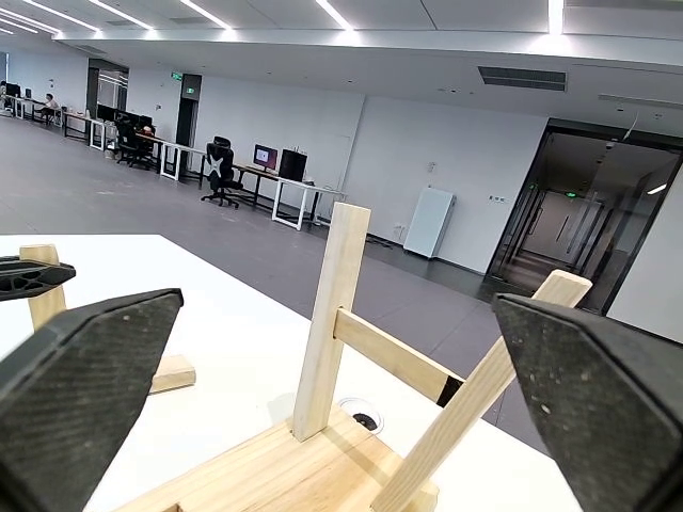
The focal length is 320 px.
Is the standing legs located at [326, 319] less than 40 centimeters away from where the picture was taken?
Yes
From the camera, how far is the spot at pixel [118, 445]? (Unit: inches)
2.7 inches
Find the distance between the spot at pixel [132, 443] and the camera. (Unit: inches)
10.5 inches
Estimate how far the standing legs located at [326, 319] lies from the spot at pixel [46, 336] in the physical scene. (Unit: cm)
22.9 centimeters
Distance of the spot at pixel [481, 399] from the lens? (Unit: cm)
20.4 centimeters
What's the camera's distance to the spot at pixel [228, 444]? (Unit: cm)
28.9 centimeters
